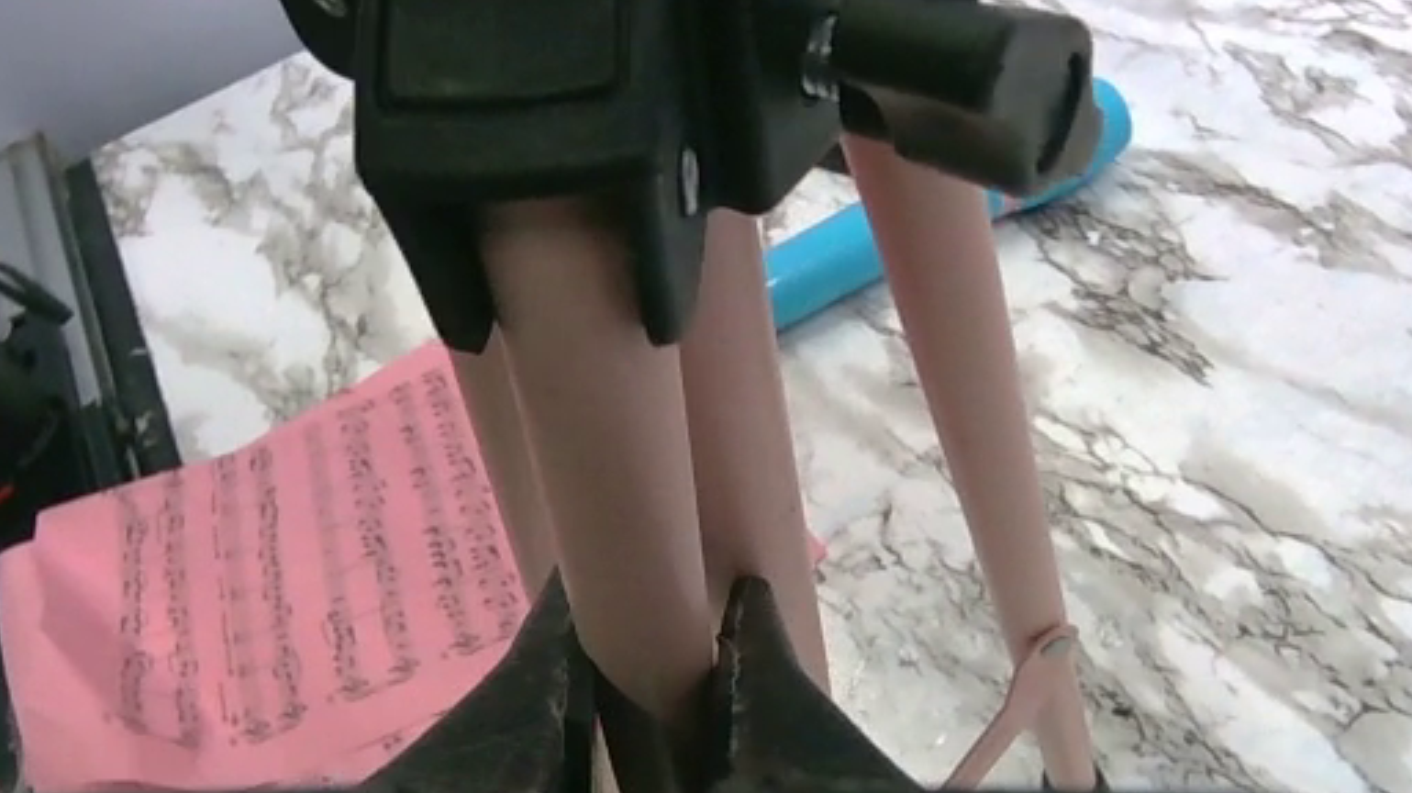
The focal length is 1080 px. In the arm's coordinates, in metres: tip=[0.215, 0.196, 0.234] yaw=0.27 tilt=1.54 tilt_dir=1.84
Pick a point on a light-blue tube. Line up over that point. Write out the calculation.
Light-blue tube: at (818, 268)
Spot straight below the gripper: (684, 598)
Offset right in the picture ~ 0.012 m
Offset up in the picture ~ 0.269 m
Picture right, in the arm's axes = (cos(yaw), sin(yaw)) = (cos(0.27), sin(0.27)) = (0.964, 0.267)
Picture up, in the arm's axes = (-sin(yaw), cos(yaw)) = (-0.267, 0.964)
Move = offset right * picture right + offset up * picture up = 0.012 * (0.964, 0.267) + 0.269 * (-0.267, 0.964) = (-0.060, 0.263) m
New position = tip + move = (0.215, 0.196) + (-0.060, 0.263) = (0.155, 0.459) m
Distance to move = sqrt((-0.060)**2 + 0.263**2) = 0.270 m
Already lined up (within 0.02 m)? 0.270 >= 0.02, so no
